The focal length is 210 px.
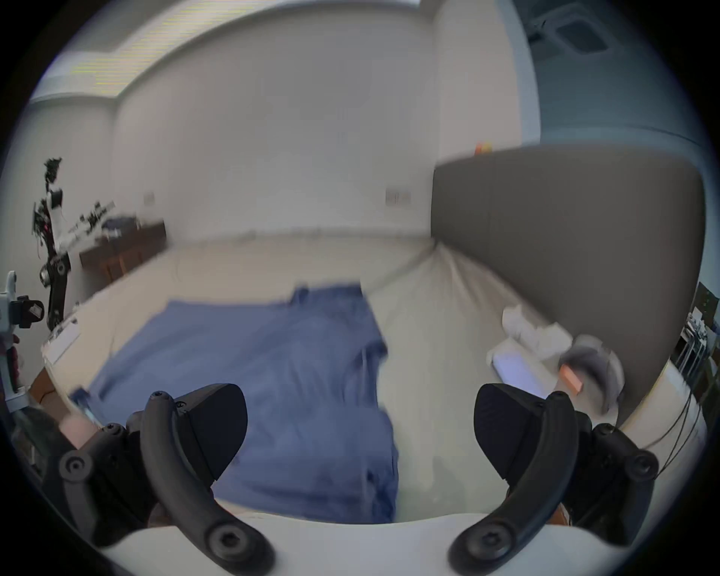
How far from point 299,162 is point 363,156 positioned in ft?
1.43

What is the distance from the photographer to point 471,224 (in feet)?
2.83

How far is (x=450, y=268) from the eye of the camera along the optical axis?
789 mm

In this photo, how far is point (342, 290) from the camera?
0.61 m

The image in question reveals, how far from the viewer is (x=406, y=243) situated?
3.640 feet

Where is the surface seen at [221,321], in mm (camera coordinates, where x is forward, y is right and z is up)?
(469, -353, -84)

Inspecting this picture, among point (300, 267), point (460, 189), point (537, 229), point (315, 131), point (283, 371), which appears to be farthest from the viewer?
point (315, 131)

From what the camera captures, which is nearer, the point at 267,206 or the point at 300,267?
the point at 300,267

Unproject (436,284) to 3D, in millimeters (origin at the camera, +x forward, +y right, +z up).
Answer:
(659, 248, 14)

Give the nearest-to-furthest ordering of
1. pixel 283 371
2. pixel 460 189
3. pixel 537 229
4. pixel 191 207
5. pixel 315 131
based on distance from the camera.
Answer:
pixel 283 371, pixel 537 229, pixel 460 189, pixel 315 131, pixel 191 207

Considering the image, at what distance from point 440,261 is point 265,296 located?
0.69m

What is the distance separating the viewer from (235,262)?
0.87m

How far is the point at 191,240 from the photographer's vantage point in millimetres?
1411

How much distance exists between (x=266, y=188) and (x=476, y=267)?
54.73 inches

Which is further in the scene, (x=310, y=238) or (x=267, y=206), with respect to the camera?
(x=267, y=206)

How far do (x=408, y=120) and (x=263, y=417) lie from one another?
165.2cm

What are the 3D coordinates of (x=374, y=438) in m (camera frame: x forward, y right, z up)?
(0.239, 0.020, -0.200)

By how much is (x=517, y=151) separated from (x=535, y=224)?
259mm

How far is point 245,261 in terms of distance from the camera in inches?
34.40

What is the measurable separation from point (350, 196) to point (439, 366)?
4.218ft

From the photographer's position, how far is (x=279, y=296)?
0.59 metres

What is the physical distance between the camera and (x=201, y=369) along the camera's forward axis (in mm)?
326

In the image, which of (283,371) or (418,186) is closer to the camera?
(283,371)
